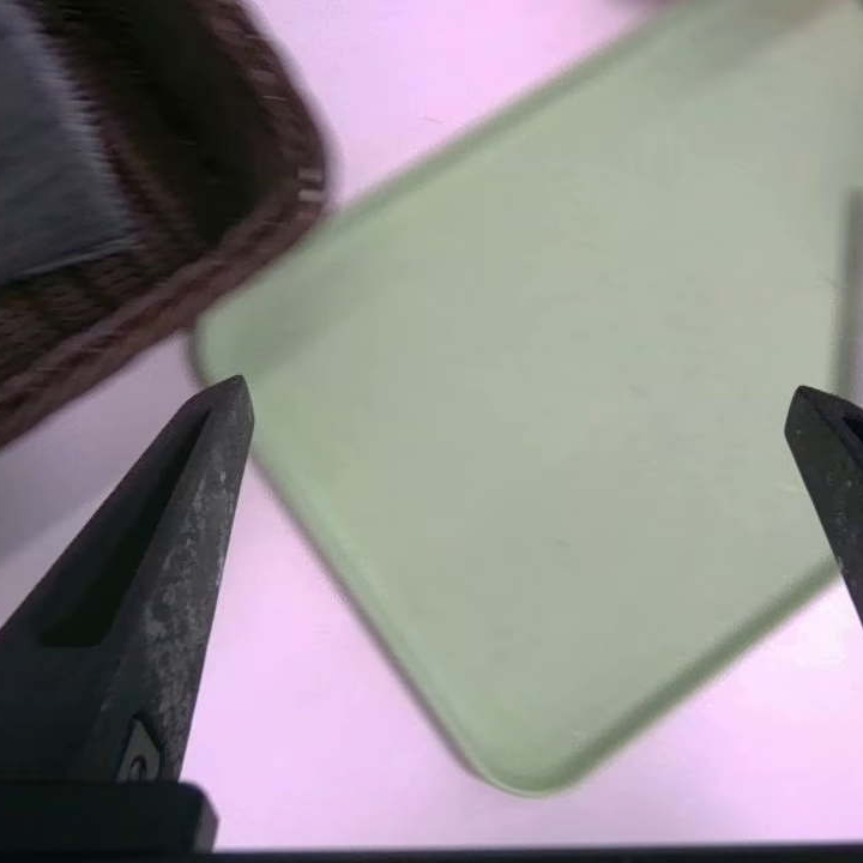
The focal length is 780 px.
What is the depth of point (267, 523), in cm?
34.6
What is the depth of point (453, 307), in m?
0.36
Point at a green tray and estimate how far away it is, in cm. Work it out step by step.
Location: (526, 349)
Opposite edges: (491, 123), (825, 582)
Size in the image = sqrt((825 - 491)**2 + (582 - 123)**2) = 568 px
Actual size ~ 27.1 cm
Distance from the camera = focal length * actual size / size in the image = 780 * 27.1 / 568 = 37.2 cm
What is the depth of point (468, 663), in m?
0.34
